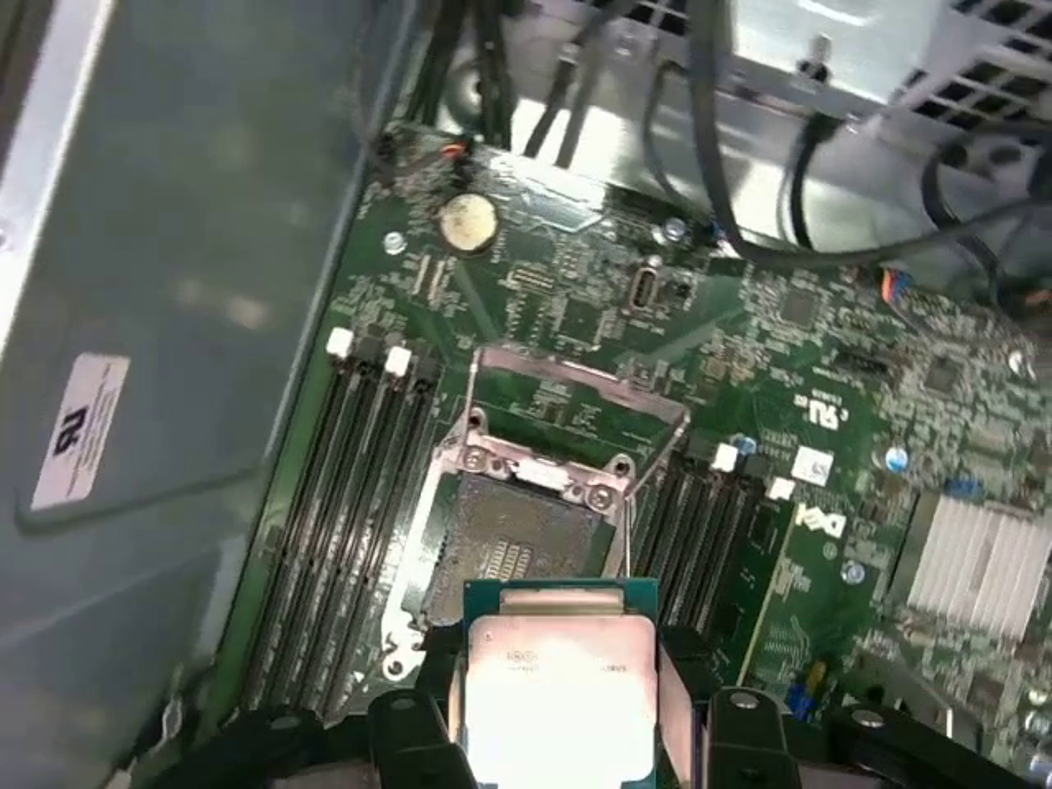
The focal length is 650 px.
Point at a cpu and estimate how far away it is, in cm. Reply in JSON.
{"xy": [551, 692], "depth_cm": 13.9}
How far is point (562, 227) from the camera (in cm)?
23.7
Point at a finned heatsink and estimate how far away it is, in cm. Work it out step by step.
Pixel: (978, 561)
Edges: (963, 628), (998, 512)
Size in pixels = √((998 − 963)² + (628 − 512)²) = 121 px
Actual size ≈ 4.4 cm
Distance from the camera = focal length × actual size ÷ size in pixels = 650 × 4.4 ÷ 121 = 23.6 cm
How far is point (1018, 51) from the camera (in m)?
0.198
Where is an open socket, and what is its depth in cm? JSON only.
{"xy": [518, 533], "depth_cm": 23.4}
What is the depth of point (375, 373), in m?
0.230
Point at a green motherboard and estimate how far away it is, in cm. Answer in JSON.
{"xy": [822, 329], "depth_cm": 23.8}
